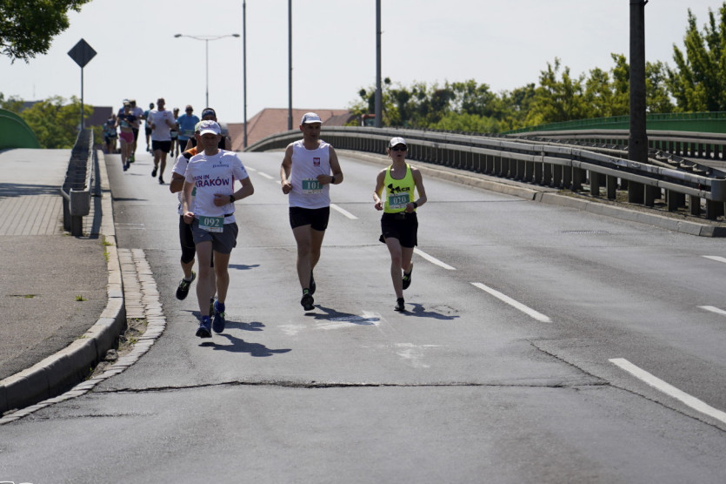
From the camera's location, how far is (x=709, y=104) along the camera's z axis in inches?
2895

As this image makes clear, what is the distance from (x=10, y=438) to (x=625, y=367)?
4.49m

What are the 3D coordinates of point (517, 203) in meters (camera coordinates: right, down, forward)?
(3.10, -0.78, 23.62)

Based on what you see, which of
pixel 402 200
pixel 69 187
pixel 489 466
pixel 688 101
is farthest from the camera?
pixel 688 101

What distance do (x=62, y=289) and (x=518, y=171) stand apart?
1712cm

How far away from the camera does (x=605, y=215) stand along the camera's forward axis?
2148cm

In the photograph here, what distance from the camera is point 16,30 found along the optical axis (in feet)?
92.9

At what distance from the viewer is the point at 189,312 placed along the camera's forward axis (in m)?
11.8

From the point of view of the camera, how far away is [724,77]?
71784 millimetres

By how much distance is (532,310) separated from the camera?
1162 cm

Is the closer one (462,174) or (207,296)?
(207,296)

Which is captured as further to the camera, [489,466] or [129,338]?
[129,338]

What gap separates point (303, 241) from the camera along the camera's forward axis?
11.7m

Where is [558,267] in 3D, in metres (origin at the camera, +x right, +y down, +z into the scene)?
(2.46, 0.32, 14.81)

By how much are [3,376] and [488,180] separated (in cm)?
2009

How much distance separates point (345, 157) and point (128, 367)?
1238 inches

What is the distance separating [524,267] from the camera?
14.8 meters

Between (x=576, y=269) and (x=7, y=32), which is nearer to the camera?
(x=576, y=269)

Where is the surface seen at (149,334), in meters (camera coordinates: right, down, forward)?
(-1.91, 0.83, 10.48)

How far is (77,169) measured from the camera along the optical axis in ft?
79.7

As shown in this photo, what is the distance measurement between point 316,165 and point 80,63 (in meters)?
20.9

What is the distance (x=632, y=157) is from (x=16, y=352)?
16.0 m

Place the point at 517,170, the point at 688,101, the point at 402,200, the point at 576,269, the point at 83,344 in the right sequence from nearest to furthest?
the point at 83,344 < the point at 402,200 < the point at 576,269 < the point at 517,170 < the point at 688,101
